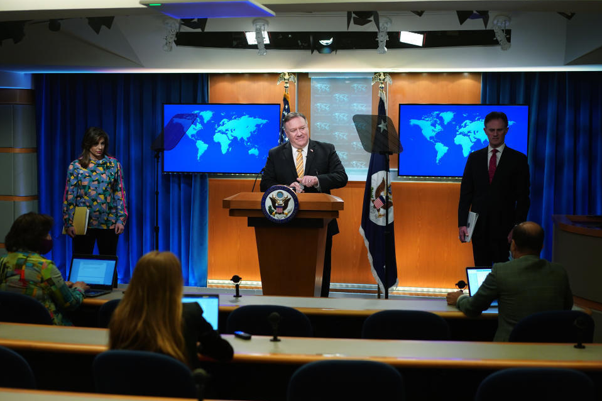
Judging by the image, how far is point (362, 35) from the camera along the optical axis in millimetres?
6148

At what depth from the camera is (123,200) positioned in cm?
569

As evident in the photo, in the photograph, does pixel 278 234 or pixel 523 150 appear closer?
pixel 278 234

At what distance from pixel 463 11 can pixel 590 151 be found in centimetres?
217

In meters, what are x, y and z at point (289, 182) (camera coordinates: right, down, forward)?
(-0.10, -0.15, 4.83)

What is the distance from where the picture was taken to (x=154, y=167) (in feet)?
22.7

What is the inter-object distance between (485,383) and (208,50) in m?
5.18

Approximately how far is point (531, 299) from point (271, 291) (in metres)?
1.89

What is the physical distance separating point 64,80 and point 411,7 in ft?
16.1

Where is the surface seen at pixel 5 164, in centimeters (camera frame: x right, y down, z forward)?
(-355, -43, 700)

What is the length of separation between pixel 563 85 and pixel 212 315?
510 centimetres

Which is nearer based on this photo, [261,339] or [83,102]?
[261,339]

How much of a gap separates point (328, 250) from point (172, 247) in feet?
8.68

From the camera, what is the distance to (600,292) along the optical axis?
4523 mm

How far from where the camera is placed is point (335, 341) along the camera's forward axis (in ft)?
8.63

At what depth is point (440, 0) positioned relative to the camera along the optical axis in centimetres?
354

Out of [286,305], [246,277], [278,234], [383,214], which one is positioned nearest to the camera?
[286,305]

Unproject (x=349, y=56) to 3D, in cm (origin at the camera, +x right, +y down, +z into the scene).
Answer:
(52, -154, 623)

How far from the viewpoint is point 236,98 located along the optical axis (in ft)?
22.2

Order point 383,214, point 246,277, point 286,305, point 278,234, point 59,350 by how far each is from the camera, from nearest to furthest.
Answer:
point 59,350
point 286,305
point 278,234
point 383,214
point 246,277

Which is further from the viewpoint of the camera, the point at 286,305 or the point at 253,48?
the point at 253,48

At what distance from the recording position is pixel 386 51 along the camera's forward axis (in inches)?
224

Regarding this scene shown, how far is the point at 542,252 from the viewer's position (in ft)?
21.3
